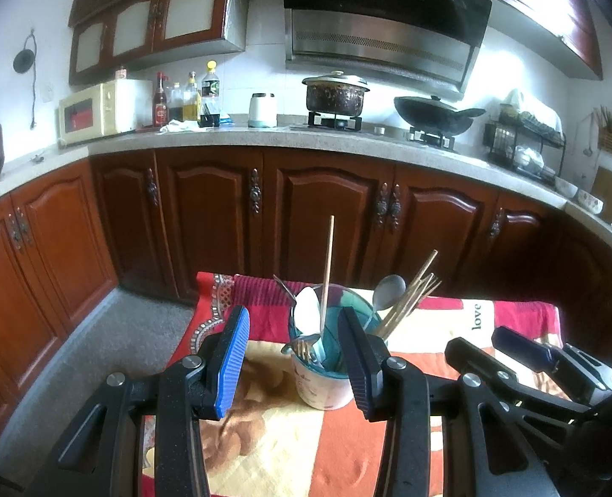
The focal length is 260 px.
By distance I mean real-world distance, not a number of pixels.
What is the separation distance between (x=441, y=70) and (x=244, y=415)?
1438 millimetres

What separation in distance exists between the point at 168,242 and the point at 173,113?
58.5 centimetres

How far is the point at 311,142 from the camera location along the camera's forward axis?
69.6cm

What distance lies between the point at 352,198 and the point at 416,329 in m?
0.468

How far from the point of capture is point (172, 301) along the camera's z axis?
3.708 feet

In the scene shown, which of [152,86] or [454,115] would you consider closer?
[454,115]

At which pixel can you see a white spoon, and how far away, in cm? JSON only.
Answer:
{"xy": [308, 309], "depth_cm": 30.6}

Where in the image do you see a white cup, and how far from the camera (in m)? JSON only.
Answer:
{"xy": [322, 392], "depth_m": 0.278}

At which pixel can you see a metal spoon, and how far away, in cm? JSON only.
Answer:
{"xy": [389, 290], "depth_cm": 31.6}

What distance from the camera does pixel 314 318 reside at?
0.316 metres

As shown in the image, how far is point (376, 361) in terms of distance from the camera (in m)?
0.080

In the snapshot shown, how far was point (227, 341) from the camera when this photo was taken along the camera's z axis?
91mm

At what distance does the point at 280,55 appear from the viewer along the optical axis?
1.024 m

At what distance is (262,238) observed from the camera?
887 millimetres

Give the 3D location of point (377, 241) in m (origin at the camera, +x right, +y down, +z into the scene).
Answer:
(0.237, -0.023, 0.845)

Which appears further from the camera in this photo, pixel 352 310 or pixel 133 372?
pixel 133 372

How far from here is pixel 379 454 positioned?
25.2 centimetres

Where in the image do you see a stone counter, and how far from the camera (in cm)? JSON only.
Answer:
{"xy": [253, 138], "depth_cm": 70.5}

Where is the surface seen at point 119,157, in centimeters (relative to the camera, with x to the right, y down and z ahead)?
(-71.0, -35.5, 77.3)

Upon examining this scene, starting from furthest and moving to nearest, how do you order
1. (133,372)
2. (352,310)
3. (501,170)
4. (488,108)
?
(488,108), (133,372), (501,170), (352,310)

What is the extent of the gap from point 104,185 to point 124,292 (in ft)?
1.994

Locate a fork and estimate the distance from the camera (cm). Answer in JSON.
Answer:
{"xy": [302, 348], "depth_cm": 24.2}

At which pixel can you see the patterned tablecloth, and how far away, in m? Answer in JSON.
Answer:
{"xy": [296, 462], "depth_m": 0.241}
